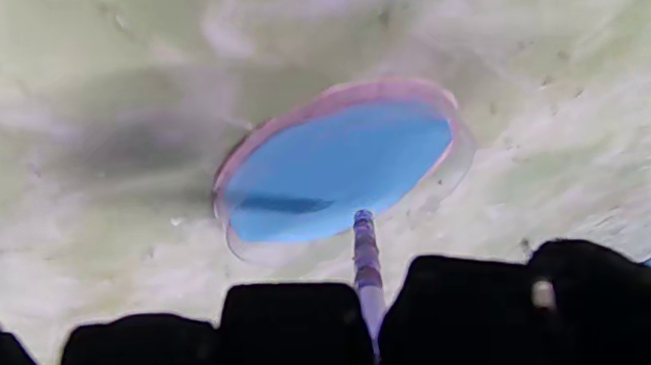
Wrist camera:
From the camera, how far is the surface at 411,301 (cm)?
8.9
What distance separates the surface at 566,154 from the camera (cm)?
25.8
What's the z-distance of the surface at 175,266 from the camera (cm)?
20.9
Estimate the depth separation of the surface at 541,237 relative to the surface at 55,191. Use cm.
22.0
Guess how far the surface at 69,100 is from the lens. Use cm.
12.2
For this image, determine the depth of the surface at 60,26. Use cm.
10.7
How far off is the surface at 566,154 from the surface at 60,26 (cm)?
21.9
